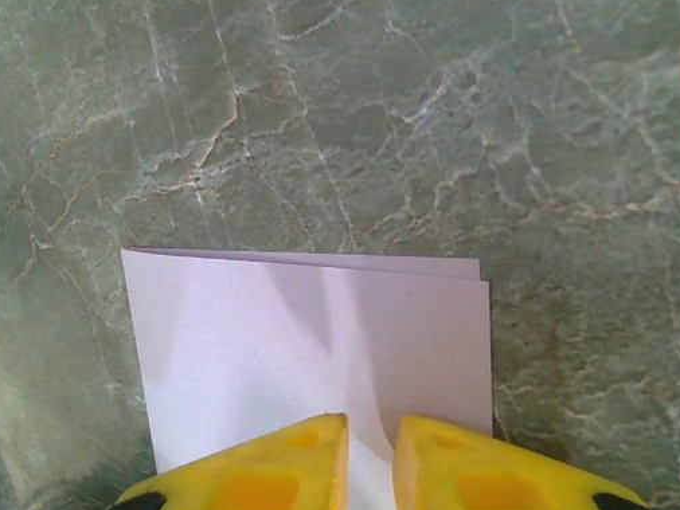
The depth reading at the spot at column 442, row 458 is 7.3 cm.
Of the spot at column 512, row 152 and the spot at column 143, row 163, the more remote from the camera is the spot at column 143, row 163.
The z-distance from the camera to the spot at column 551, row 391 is 7.4 cm.
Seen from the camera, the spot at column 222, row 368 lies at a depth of 12.3 cm.
